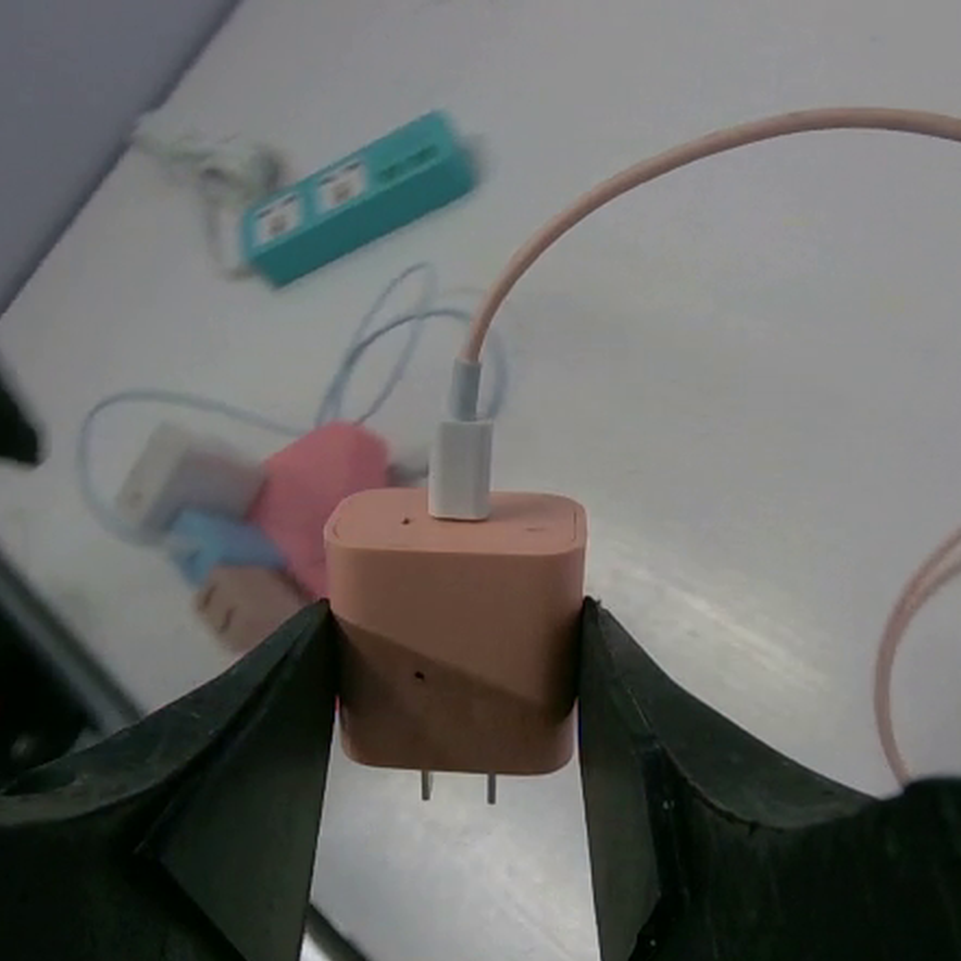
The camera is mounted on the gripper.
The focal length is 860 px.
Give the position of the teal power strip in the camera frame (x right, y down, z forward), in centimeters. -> -4.5, -21.1, 52.3
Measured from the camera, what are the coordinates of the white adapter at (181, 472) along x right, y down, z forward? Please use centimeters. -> -15.0, -2.2, 41.8
